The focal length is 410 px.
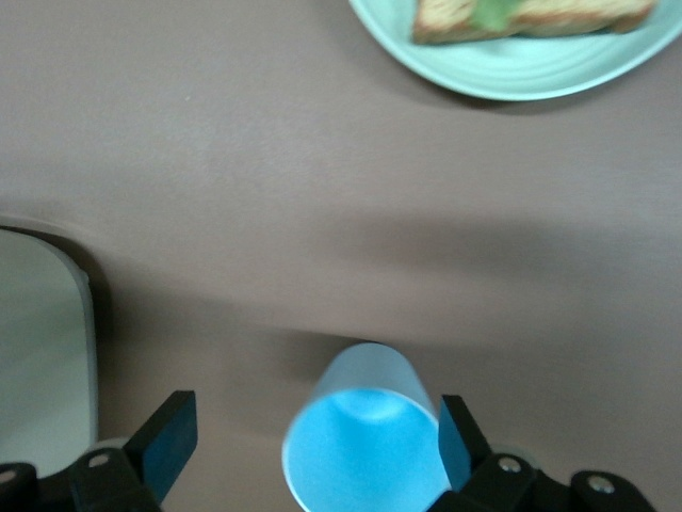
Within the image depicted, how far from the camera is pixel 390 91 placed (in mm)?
235

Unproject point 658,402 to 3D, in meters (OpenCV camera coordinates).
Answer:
(0.193, 0.088, 0.253)

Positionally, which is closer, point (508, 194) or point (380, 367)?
point (380, 367)

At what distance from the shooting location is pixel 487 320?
0.253m

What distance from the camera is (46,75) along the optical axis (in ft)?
0.821

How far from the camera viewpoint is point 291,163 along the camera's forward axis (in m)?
0.247

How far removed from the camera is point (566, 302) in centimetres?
24.7

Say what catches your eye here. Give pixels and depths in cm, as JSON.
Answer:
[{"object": "bright blue cup", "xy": [360, 440], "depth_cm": 25.2}]

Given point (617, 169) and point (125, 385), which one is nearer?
point (617, 169)

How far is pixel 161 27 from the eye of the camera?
0.240m

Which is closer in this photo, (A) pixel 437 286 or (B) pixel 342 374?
(B) pixel 342 374

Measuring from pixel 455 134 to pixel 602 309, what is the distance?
137mm

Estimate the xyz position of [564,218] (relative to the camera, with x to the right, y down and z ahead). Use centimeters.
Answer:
(12.8, -2.5, 23.9)

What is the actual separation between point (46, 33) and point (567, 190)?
0.322 meters

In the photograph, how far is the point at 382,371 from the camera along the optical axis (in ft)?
0.697

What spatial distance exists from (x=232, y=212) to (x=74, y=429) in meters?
0.162

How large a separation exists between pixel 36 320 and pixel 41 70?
0.153m

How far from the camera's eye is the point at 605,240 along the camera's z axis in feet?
0.785
